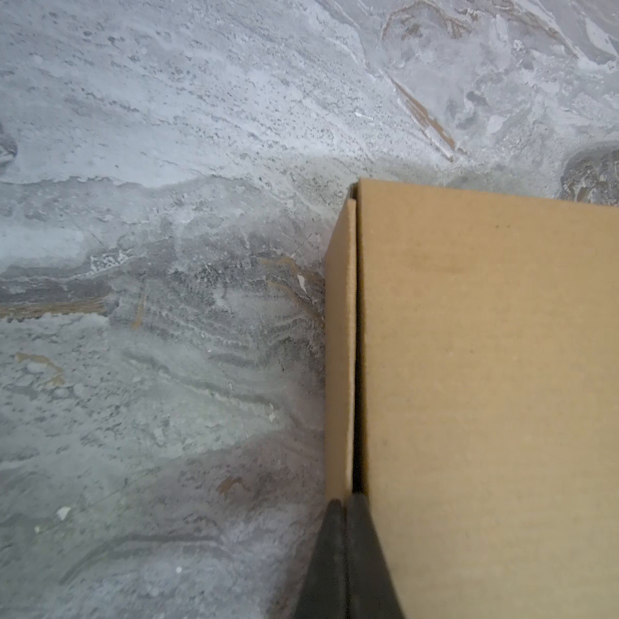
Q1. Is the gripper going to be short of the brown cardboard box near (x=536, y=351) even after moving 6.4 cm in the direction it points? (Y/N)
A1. N.

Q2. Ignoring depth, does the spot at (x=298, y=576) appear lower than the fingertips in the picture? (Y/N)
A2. Y.

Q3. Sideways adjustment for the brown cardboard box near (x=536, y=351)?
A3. It's 64 mm right.

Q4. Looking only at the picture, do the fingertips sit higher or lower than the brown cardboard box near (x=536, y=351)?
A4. In the picture, the fingertips appear lower than the brown cardboard box near (x=536, y=351).

